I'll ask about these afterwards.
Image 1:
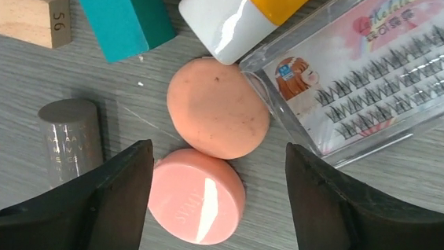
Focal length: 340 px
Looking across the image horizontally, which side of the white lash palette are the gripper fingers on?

left

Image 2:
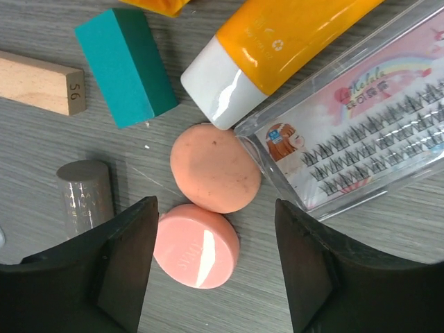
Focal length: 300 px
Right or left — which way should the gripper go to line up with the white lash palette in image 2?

right

